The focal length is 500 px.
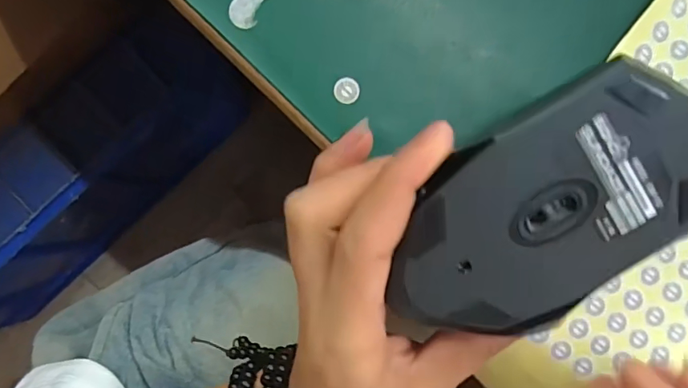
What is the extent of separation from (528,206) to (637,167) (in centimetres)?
3.5

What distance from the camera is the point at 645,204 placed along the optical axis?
0.521 feet

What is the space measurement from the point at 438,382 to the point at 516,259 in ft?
0.201

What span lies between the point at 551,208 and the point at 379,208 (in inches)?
2.19

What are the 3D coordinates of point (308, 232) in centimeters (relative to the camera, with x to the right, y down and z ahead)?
(-1.2, 1.3, 16.9)

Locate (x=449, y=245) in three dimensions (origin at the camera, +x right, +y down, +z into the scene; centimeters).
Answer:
(3.4, 1.7, 15.9)

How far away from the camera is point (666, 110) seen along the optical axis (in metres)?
0.155

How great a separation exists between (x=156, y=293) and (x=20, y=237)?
0.291 meters

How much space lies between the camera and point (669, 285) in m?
0.207

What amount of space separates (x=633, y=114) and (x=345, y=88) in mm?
100

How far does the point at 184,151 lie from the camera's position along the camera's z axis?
728 millimetres

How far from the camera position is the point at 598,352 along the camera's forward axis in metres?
0.204

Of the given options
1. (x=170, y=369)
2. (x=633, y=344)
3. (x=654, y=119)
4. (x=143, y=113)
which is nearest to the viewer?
(x=654, y=119)

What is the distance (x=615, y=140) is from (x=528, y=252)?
0.043 m

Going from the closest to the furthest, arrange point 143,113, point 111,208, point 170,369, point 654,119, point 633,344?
point 654,119 < point 633,344 < point 170,369 < point 143,113 < point 111,208

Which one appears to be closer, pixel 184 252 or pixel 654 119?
pixel 654 119

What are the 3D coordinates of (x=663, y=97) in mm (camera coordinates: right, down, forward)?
(97, -29, 154)

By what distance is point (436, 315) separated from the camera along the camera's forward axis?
162mm

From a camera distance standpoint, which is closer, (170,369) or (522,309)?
(522,309)

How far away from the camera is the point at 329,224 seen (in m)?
0.167

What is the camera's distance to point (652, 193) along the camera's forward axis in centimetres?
15.8

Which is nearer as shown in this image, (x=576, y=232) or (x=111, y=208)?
(x=576, y=232)

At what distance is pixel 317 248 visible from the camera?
0.170 metres
